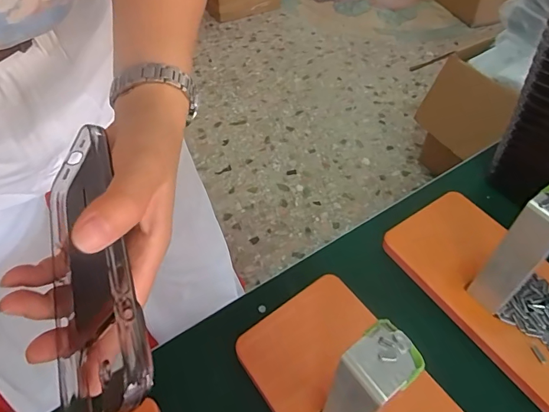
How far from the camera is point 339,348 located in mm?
321

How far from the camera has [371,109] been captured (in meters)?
1.67

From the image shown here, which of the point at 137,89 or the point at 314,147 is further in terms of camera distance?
the point at 314,147

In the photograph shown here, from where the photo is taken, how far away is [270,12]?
84.49 inches

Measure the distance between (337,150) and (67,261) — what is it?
4.364 feet

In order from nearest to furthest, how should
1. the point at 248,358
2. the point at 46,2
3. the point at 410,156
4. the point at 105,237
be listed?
the point at 105,237 → the point at 46,2 → the point at 248,358 → the point at 410,156

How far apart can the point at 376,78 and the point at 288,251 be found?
956mm

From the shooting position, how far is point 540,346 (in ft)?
1.05

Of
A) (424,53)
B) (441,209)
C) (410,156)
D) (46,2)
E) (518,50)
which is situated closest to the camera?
(46,2)

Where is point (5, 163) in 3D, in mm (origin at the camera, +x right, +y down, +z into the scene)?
(-249, -40, 381)

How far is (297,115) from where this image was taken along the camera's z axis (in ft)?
5.37

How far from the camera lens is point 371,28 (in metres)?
2.10

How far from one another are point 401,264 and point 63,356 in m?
0.26

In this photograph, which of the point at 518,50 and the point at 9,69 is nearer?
the point at 9,69

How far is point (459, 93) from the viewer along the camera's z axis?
113.7 centimetres

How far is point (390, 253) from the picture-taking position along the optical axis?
1.243 ft

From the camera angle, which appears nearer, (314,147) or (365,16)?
(314,147)

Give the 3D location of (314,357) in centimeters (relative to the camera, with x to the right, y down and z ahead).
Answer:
(2.8, 10.6, 31.5)

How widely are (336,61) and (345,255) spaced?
167.4 cm

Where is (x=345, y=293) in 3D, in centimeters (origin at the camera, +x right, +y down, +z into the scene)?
(5.6, 6.8, 34.9)

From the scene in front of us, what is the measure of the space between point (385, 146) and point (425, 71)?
0.55m

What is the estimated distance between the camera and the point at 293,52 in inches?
77.51

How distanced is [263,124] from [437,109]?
0.65 metres
